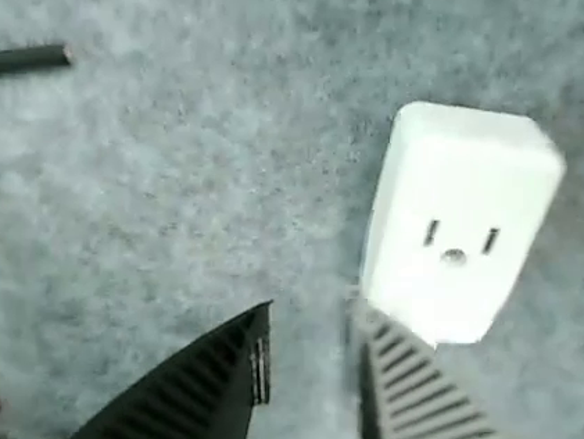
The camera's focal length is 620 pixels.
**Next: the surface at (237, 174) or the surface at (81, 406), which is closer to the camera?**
The surface at (237, 174).

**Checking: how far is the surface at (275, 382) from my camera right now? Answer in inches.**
About 6.4 in.

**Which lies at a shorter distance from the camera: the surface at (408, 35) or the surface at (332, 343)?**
The surface at (408, 35).

